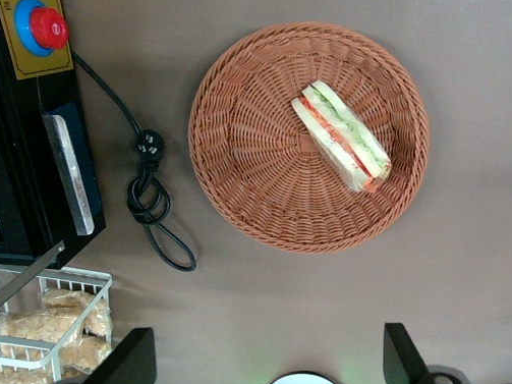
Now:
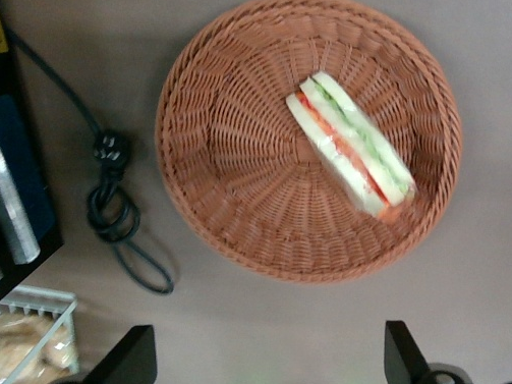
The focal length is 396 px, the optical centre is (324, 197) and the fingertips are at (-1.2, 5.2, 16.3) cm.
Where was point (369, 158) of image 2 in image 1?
[356, 143]
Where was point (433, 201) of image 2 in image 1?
[408, 181]
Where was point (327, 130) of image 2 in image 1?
[323, 124]
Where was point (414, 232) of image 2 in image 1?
[395, 207]
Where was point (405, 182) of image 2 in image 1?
[383, 160]
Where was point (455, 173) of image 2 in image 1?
[425, 158]
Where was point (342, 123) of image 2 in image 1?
[335, 119]
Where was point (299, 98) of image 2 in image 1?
[302, 100]
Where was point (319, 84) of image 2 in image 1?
[316, 89]
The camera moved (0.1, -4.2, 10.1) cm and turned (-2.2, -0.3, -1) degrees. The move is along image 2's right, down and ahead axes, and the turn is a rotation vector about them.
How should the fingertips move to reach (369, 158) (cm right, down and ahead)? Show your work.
Match in image 1: (356, 143)
Lens distortion: small
Without the rotation = (356, 143) rotated by (2.2, 0.3, 1) degrees = (359, 128)
Shift in y = 128 - 158 = -30 px
Pixels from centre = 128 - 197 = -69 px
Depth = (focal length * move down - pixels from centre * move ahead) / shift = (396 * (-4.2) - (-69) * 10.1) / (-30) = (-1663.2 - (-696.9)) / (-30) = -966.3 / (-30) = 32.2 cm
Right of the camera = (x - centre x) * depth / focal length = (369 - 324) * 32.2 / 396 = 3.7 cm
Down from the camera = (y - centre y) * depth / focal length = (158 - 197) * 32.2 / 396 = -3.2 cm
From the fingertips = (right, down, depth) - fingertips = (3.7, -3.2, 32.2) - (-1.2, 5.2, 16.3) = (4.9, -8.4, 15.9) cm
Between the fingers? no
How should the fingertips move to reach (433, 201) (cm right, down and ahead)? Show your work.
Match in image 1: (408, 181)
Lens distortion: small
Without the rotation = (408, 181) rotated by (2.2, 0.3, 1) degrees = (411, 167)
Shift in y = 167 - 201 = -34 px
Pixels from centre = 167 - 197 = -30 px
Depth = (focal length * move down - pixels from centre * move ahead) / shift = (396 * (-4.2) - (-30) * 10.1) / (-34) = (-1663.2 - (-303)) / (-34) = -1360.2 / (-34) = 40.0 cm
Right of the camera = (x - centre x) * depth / focal length = (433 - 324) * 40.0 / 396 = 11.0 cm
Down from the camera = (y - centre y) * depth / focal length = (201 - 197) * 40.0 / 396 = 0.4 cm
From the fingertips = (right, down, depth) - fingertips = (11.0, 0.4, 40.0) - (-1.2, 5.2, 16.3) = (12.2, -4.8, 23.7) cm
Between the fingers? no
